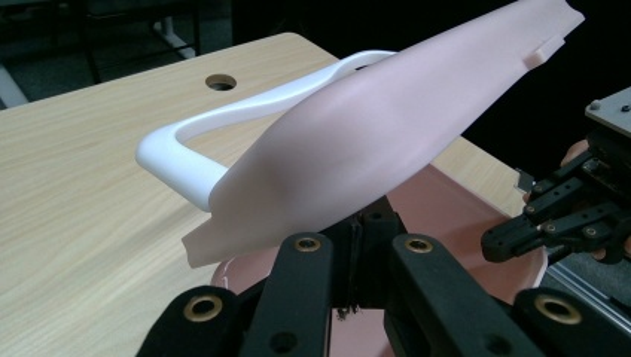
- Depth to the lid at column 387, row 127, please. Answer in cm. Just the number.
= 7.5
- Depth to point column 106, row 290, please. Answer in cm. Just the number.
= 28.6
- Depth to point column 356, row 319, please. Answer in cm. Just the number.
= 31.2
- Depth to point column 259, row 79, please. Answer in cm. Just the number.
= 55.4
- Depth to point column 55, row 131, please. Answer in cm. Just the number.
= 39.3
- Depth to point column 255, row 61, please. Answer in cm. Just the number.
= 59.0
